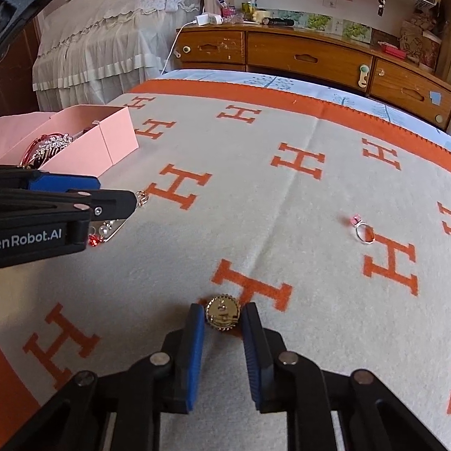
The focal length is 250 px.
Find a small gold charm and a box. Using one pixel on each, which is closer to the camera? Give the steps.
Small gold charm: pixel (222, 311), depth ~ 12.5 cm
Box: pixel (111, 140), depth ~ 20.6 cm
Comparison: 12.5 < 20.6
Closer to the camera: small gold charm
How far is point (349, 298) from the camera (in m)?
0.131
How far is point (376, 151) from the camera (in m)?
0.224
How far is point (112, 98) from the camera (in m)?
1.163
